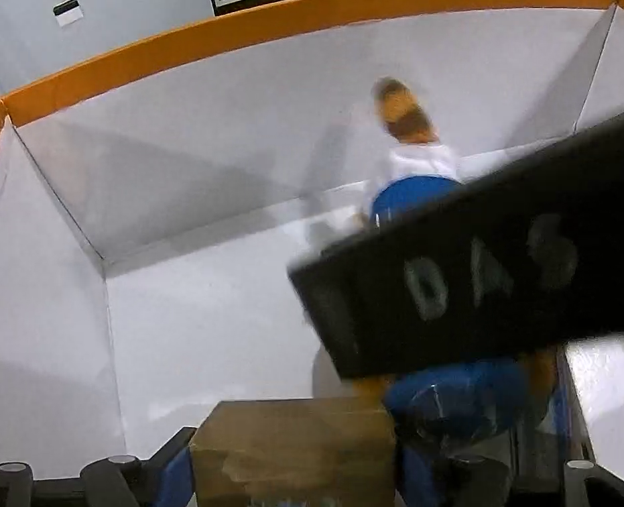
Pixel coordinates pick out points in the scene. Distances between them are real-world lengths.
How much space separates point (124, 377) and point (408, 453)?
15.2 cm

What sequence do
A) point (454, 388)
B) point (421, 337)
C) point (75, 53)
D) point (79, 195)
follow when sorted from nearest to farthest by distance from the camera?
point (421, 337), point (454, 388), point (79, 195), point (75, 53)

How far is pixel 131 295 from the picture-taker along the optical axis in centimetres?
24.1

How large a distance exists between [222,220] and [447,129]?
126 millimetres

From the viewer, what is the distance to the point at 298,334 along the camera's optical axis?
22.4 centimetres

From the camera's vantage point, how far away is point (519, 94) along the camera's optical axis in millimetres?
243

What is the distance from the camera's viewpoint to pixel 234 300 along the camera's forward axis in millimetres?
237

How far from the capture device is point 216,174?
229mm

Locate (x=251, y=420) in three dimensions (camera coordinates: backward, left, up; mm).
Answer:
(-131, 16, -45)

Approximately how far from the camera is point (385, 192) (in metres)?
0.196

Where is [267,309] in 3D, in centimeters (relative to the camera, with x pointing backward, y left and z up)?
(-23.3, 2.1, -2.6)

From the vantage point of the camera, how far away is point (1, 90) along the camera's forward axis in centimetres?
143.8

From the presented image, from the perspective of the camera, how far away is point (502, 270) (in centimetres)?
6.7

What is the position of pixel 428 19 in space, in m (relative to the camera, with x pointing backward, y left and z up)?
(-0.195, -0.050, 0.102)

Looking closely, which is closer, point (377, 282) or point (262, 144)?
point (377, 282)

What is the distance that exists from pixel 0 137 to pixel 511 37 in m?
0.224

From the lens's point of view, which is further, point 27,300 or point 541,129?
point 541,129

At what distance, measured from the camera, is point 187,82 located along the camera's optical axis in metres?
0.187

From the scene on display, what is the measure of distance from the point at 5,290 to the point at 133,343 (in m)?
0.097

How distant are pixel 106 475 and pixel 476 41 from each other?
0.728 feet

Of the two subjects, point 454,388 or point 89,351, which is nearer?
point 454,388

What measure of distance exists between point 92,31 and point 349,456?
5.782 feet

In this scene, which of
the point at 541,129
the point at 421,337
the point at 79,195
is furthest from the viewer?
the point at 541,129
